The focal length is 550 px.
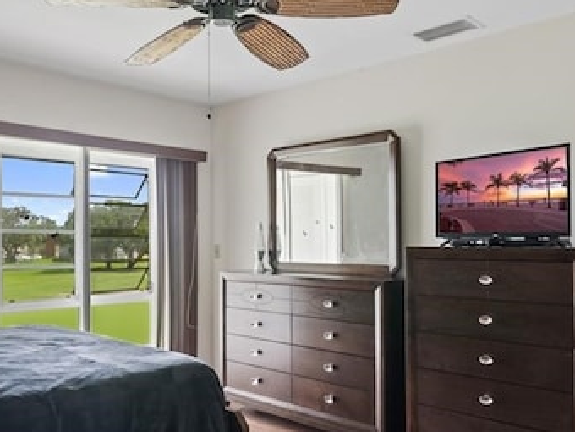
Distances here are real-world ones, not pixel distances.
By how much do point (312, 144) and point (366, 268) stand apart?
39.4 inches

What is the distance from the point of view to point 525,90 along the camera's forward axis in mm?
3292

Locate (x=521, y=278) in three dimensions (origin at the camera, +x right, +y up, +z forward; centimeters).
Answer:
(111, -31, 276)

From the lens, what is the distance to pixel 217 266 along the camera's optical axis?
479 centimetres

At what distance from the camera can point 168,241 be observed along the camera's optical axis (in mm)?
4441

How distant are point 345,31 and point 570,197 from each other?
4.96 feet

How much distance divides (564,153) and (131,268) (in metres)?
3.06

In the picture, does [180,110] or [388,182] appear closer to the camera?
[388,182]

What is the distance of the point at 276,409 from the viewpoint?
371 cm

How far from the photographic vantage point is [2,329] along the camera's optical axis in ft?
9.06

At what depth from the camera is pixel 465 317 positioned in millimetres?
2914

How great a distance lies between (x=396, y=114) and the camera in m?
3.80

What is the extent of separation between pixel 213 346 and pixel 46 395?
123 inches

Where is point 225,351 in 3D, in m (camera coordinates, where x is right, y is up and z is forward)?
(-0.47, -1.02, 4.06)

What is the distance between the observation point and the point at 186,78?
4.02 metres

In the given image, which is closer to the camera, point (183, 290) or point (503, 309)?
point (503, 309)

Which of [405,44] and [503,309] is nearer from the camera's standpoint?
[503,309]

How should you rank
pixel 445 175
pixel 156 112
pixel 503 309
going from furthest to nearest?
pixel 156 112, pixel 445 175, pixel 503 309

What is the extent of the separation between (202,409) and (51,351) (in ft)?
2.39

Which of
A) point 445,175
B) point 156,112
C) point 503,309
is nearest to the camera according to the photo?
point 503,309

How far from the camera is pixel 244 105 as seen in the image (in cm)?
469

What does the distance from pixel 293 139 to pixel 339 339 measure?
5.44ft

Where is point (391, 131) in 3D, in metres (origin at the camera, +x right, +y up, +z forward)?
(0.67, 0.55, 3.78)
